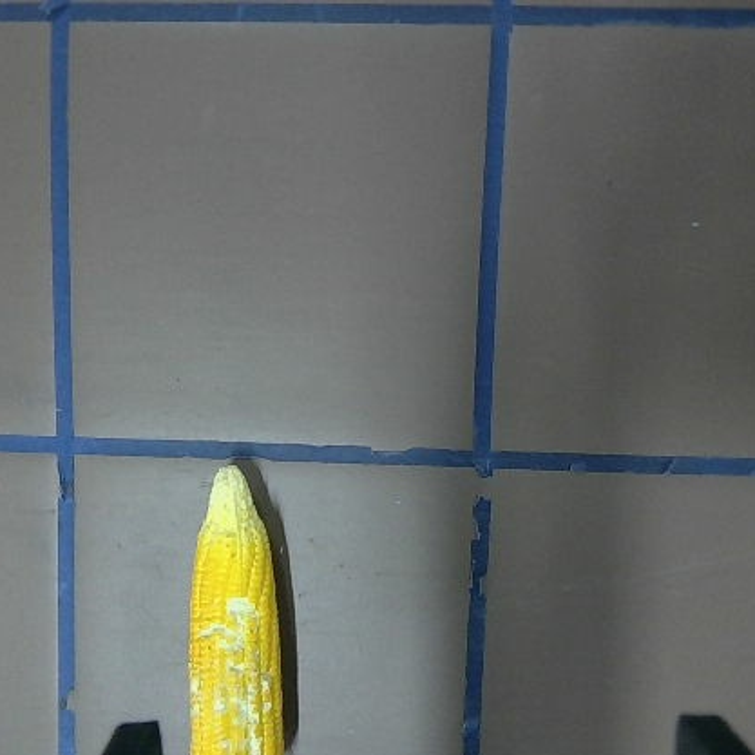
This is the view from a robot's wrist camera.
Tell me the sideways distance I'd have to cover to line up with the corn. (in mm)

73 to the left

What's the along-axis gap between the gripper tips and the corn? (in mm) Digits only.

288

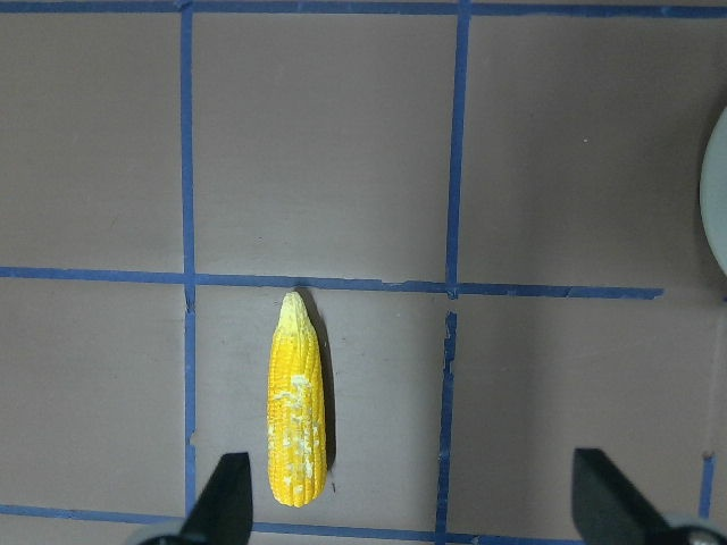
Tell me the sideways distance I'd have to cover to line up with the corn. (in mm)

73 to the left

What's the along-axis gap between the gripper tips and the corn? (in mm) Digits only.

287

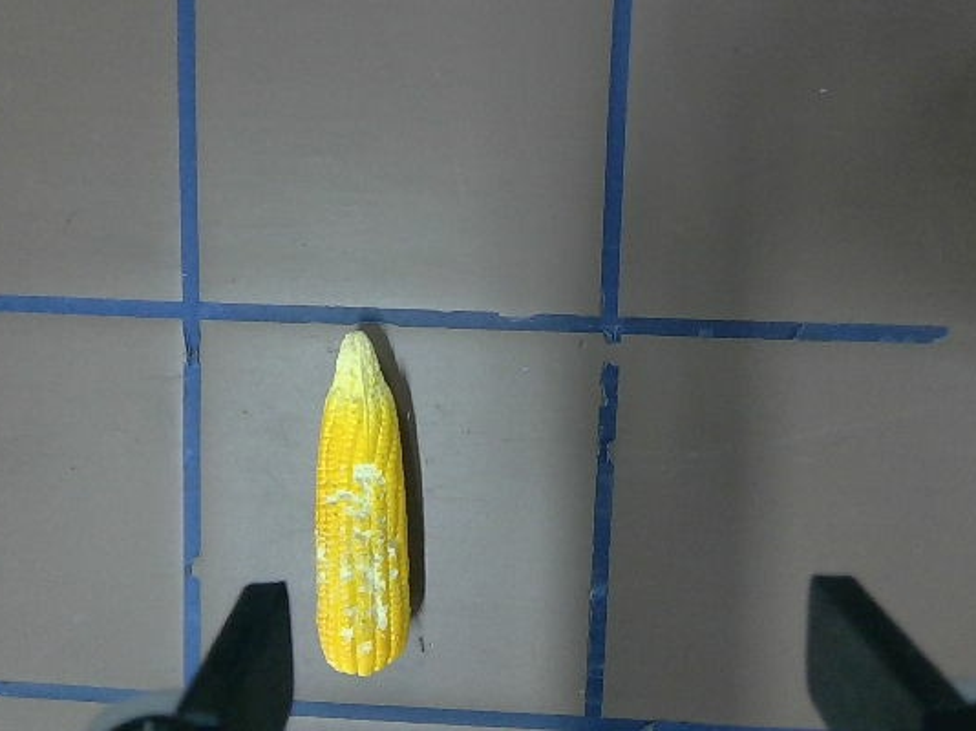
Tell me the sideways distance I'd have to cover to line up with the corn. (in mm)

76 to the left

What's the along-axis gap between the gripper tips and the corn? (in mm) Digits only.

290

